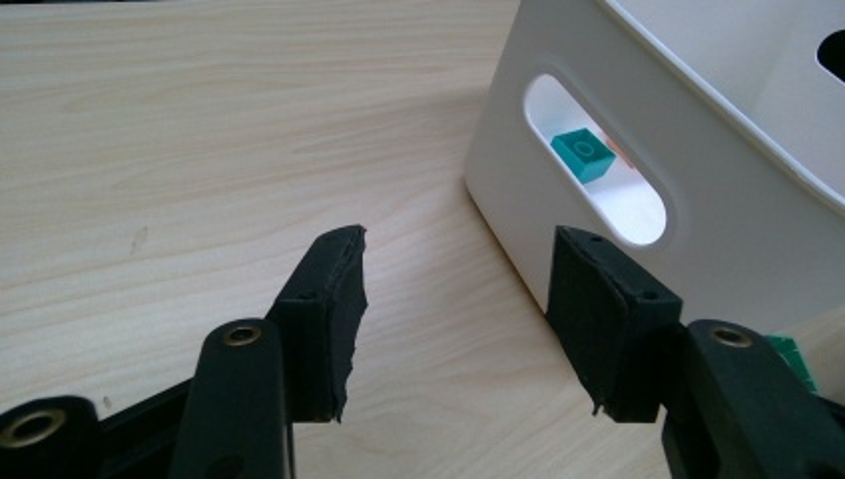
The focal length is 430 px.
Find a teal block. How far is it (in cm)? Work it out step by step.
Position in the image: (588, 156)
Edge pixels: (568, 133), (602, 174)
Size in the image = sqrt((602 - 568)^2 + (174 - 133)^2) = 53 px
Actual size: about 3.7 cm
Depth = focal length * actual size / size in the image = 430 * 3.7 / 53 = 30.0 cm
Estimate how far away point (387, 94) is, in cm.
32.3
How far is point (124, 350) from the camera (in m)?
0.194
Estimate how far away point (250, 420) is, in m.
0.053
